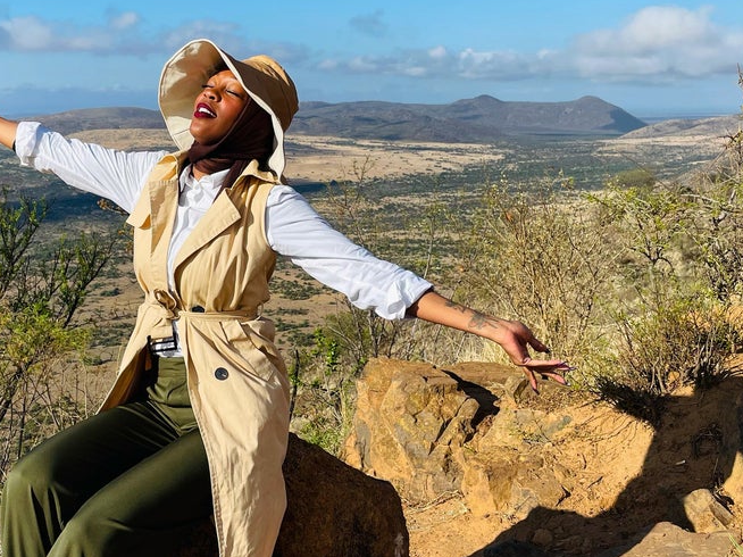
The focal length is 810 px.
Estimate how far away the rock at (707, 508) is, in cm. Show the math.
Opposite edges: (685, 514), (732, 514)
Physical span ≈ 21.0 cm
Span in pixels = 732 − 685 = 47 px
Distance from the camera = focal length × physical span / span in pixels = 810 × 21.0 / 47 = 361.9 cm
